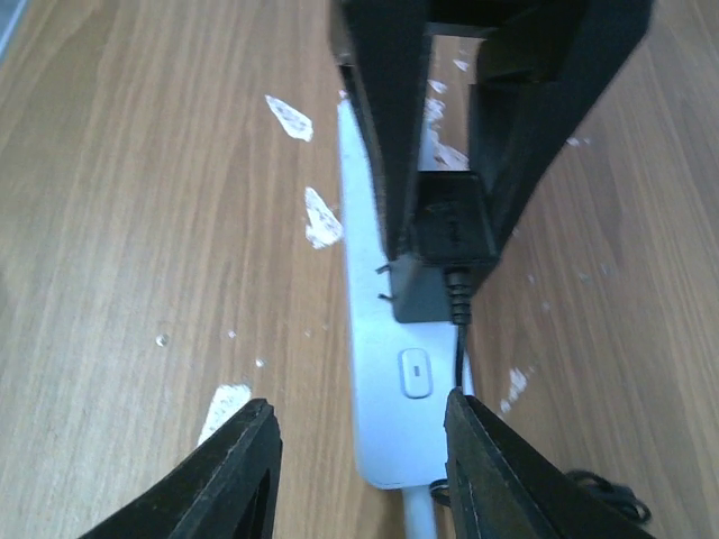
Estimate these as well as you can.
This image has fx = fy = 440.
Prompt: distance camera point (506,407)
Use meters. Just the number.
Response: 0.189

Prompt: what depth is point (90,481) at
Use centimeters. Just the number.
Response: 15.7

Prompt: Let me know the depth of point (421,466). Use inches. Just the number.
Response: 5.8

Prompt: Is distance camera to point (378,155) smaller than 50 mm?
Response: No.

